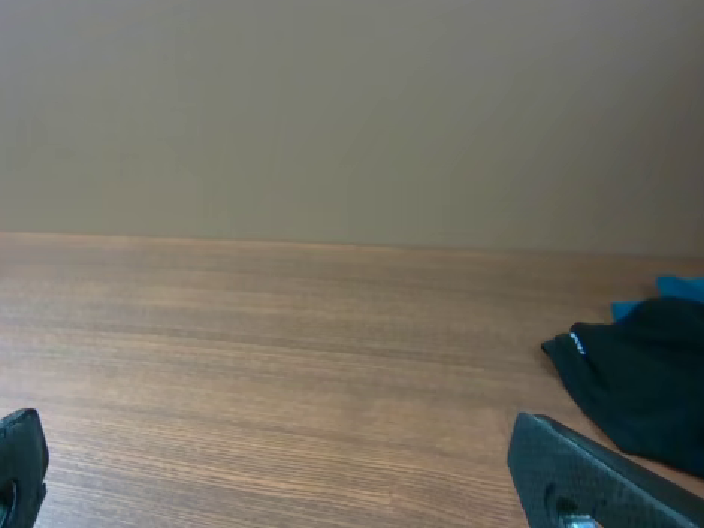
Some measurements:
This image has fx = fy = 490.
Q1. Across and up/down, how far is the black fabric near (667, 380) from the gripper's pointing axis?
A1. right by 0.274 metres, down by 0.156 metres

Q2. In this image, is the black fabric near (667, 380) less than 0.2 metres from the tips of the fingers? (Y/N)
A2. N

